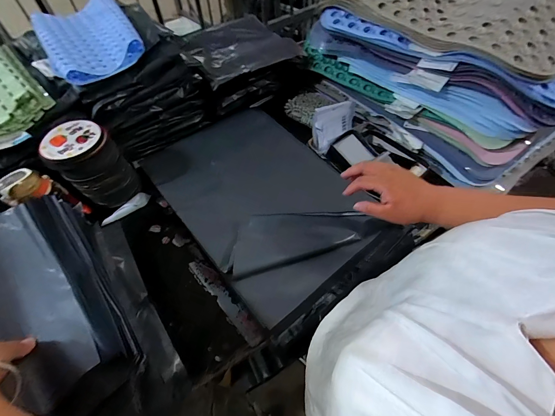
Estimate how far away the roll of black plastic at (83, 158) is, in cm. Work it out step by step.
Endpoints: (51, 129), (135, 195)
True size ≈ 27.0 cm
Size in the image = √((135 − 51)² + (195 − 129)²) = 107 px
Focal length ≈ 280 px
Depth = focal length × true size / size in the image = 280 × 27.0 / 107 = 70.7 cm
